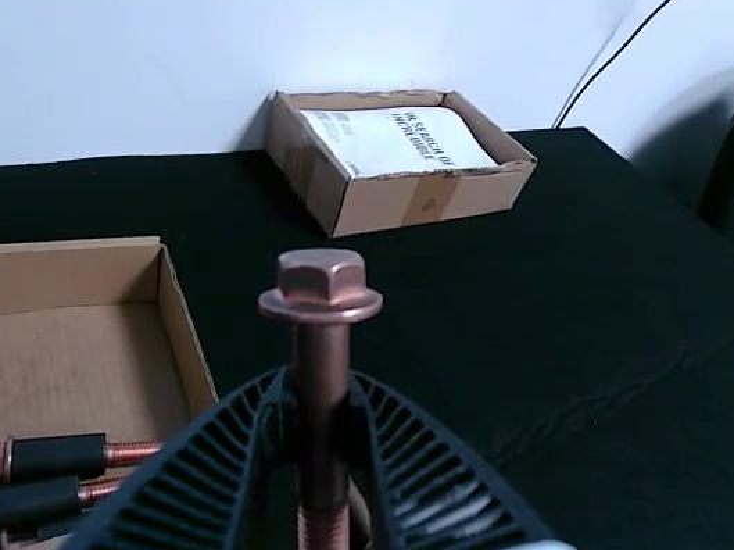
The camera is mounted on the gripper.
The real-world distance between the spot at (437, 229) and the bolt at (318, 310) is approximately 39.7 cm.
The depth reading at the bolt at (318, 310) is 10.4 cm.
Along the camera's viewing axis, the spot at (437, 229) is 49.4 cm out.
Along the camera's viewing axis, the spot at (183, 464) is 9.3 cm out.
